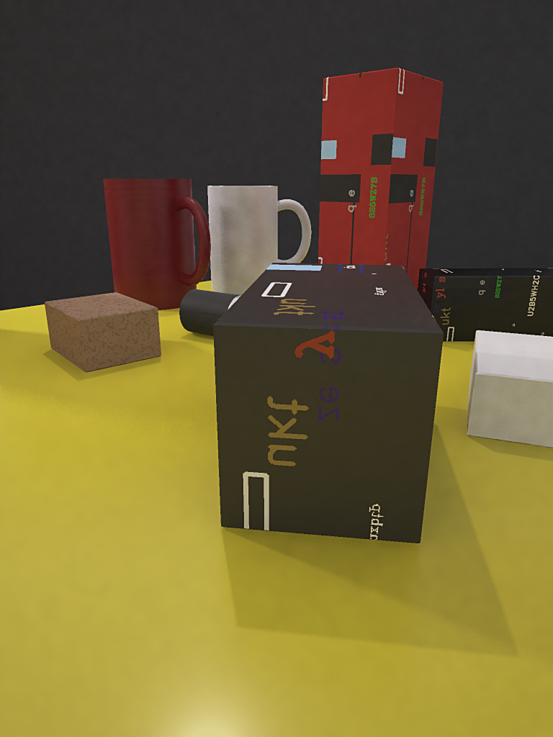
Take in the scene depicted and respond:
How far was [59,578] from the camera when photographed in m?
0.156

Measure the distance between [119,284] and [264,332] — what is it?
36.2 centimetres

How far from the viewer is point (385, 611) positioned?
145 mm

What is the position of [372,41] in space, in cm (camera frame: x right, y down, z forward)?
(52.3, -178.0, 288.2)

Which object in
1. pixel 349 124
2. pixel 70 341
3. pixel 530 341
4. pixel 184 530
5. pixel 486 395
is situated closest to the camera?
pixel 184 530

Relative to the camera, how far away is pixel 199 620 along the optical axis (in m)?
0.142

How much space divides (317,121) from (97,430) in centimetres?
307.8

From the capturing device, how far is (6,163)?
108.24 inches

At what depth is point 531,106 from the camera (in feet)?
10.368

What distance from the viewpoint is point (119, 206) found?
45.2 centimetres

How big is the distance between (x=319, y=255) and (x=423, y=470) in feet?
1.009

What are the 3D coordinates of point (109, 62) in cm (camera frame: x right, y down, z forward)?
(-84.6, -155.1, 268.8)

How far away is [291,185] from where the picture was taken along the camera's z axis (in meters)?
3.052

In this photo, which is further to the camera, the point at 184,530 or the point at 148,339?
the point at 148,339

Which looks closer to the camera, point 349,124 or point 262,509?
point 262,509

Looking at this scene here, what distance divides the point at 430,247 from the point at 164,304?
10.269 ft

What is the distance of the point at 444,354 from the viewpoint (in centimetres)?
35.9
